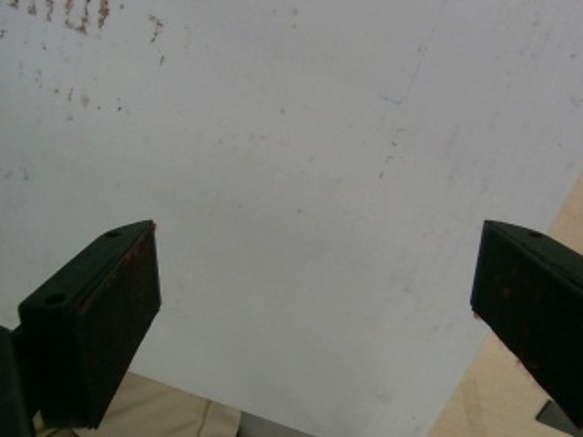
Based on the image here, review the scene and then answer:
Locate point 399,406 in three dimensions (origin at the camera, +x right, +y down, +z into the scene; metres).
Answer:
(0.079, 0.138, 0.292)

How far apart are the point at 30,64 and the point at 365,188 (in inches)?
8.79

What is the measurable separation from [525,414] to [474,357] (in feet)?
0.210

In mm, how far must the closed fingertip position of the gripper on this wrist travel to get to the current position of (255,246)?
155

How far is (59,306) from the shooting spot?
0.196 ft

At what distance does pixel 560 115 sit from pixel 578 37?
4.3 cm

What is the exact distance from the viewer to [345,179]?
0.252 metres

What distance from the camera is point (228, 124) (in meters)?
0.245

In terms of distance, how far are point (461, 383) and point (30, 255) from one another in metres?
0.328

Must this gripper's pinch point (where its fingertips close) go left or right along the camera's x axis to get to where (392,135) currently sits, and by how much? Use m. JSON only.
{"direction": "right", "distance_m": 0.057}

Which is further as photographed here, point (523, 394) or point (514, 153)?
point (523, 394)

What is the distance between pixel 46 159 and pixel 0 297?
11.1 cm

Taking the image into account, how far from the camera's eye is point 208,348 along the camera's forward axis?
0.283 m

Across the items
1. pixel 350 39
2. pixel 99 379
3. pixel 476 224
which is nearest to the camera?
pixel 99 379

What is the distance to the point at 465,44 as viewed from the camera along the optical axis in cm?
23.1

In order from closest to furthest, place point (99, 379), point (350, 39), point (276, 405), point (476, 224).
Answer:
point (99, 379) < point (350, 39) < point (476, 224) < point (276, 405)

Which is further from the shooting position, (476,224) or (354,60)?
(476,224)

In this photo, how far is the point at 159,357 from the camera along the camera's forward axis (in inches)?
11.25

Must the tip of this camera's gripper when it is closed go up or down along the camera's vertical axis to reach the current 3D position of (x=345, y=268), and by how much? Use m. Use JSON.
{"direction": "down", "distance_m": 0.027}

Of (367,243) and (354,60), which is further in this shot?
(367,243)

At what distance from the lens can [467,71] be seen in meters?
0.235

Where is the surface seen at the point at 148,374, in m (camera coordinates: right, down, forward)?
(-0.106, 0.116, 0.290)

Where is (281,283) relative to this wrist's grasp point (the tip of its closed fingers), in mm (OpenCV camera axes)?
(-12, 37, 157)

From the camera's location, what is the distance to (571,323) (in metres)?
0.068

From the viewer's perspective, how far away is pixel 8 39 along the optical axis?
9.27 inches

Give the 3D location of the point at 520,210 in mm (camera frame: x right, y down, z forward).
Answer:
(145, -5, 255)

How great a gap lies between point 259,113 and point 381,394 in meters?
0.215
